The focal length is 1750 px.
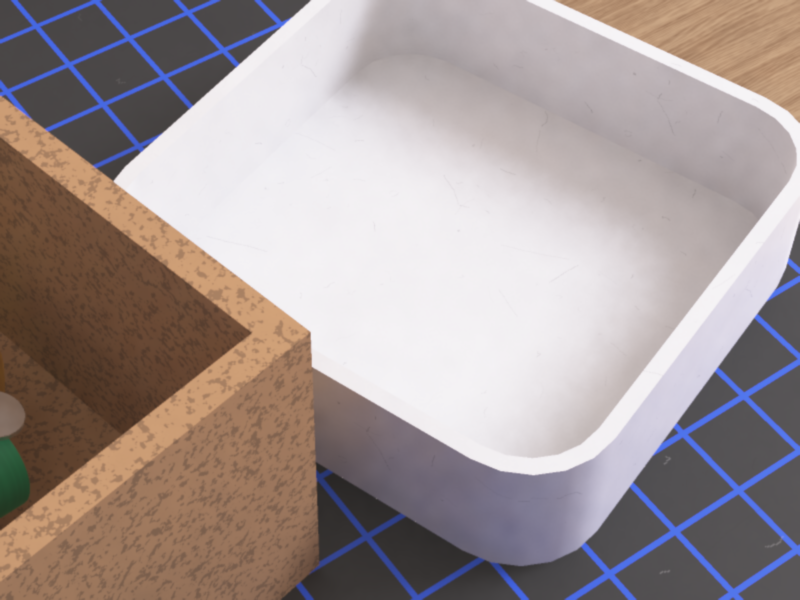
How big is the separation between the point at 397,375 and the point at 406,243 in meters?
0.061

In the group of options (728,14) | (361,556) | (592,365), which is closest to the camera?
(361,556)

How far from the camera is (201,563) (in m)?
0.494

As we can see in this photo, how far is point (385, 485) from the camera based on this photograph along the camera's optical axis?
1.859 feet

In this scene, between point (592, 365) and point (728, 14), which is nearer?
point (592, 365)

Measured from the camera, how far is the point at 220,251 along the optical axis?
64.0 cm

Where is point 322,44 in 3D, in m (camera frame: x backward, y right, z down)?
(-0.665, -0.029, -0.097)

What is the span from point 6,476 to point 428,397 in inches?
6.00

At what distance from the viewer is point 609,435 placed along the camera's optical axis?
0.530 meters

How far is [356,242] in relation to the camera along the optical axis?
0.643m

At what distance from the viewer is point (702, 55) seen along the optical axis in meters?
1.689

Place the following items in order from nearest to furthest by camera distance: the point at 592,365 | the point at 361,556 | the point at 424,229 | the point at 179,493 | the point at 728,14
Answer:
the point at 179,493 < the point at 361,556 < the point at 592,365 < the point at 424,229 < the point at 728,14

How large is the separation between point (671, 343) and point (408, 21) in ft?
0.677

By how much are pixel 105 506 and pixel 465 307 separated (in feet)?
0.715

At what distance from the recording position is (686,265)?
639 millimetres

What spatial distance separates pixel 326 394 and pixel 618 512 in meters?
0.106

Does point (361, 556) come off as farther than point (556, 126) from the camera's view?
No

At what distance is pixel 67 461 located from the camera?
580mm

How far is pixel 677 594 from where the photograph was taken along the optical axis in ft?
1.821

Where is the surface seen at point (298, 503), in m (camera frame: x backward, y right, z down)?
(-0.522, -0.030, 0.061)

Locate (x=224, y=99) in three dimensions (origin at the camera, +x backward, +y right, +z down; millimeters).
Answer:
(-621, -62, -71)

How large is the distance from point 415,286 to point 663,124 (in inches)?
4.49
